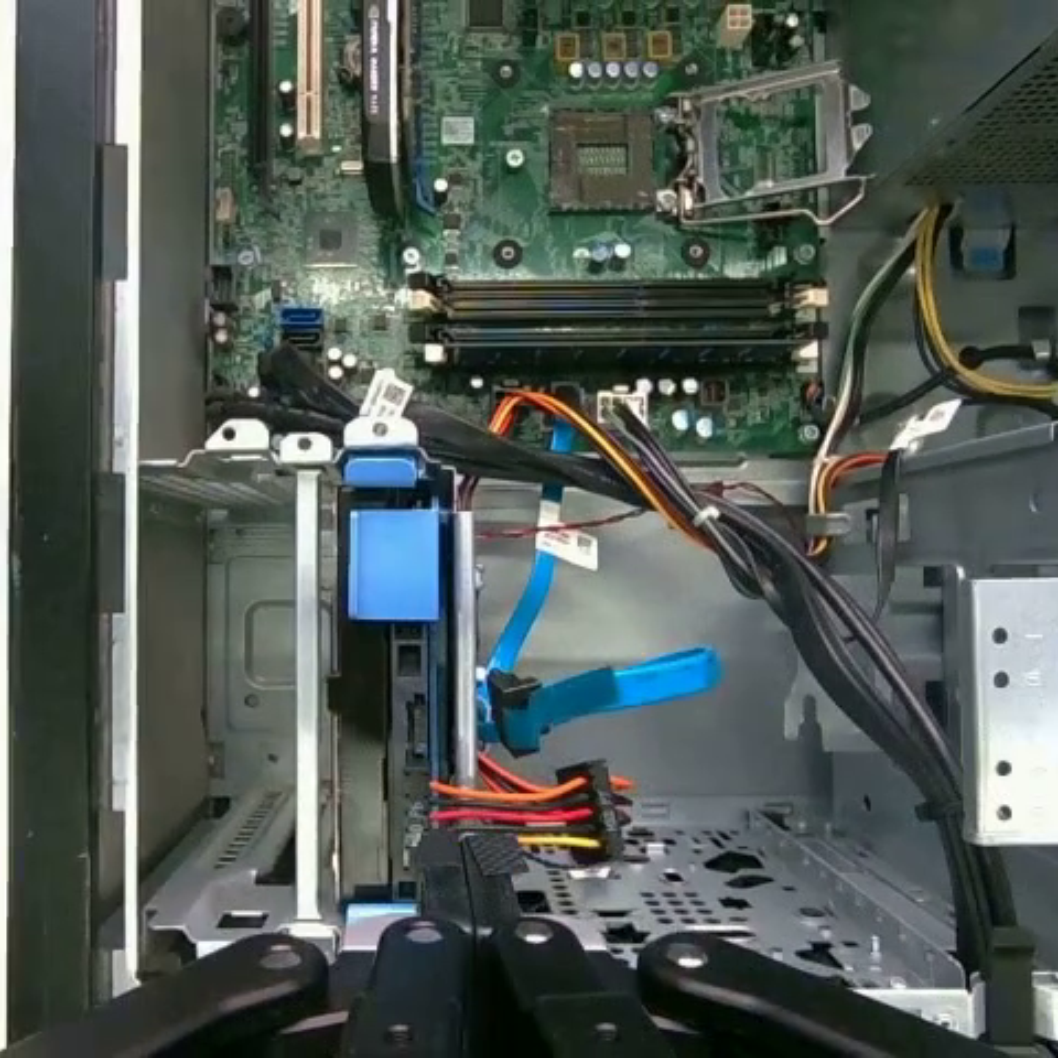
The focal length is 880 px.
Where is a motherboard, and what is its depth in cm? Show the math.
Location: (479, 197)
Edge pixels: (213, 217), (823, 228)
Size in the image = √((823 − 213)² + (228 − 217)²) = 610 px
Physical size ≈ 24.3 cm
Depth = focal length × physical size / size in the image = 880 × 24.3 / 610 = 35.1 cm
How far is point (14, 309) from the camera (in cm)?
19.4
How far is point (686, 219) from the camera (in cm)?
34.5
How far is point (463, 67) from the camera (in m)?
0.354
